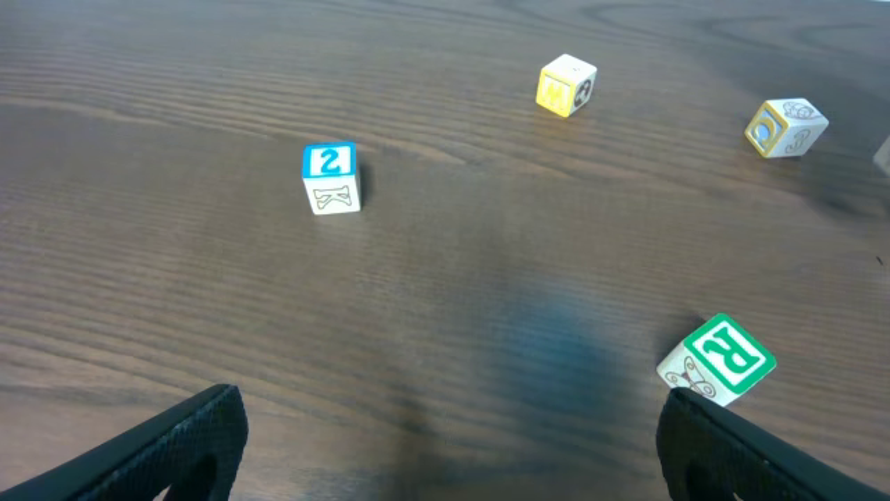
how much left or right till im lined up with the block at (718, 362)
(in centimetres) No need to be exact.
12 to the right

How far is it, along the gripper's heading, from the fingertips to the block at (718, 362) in centimetres? No need to be exact.
8

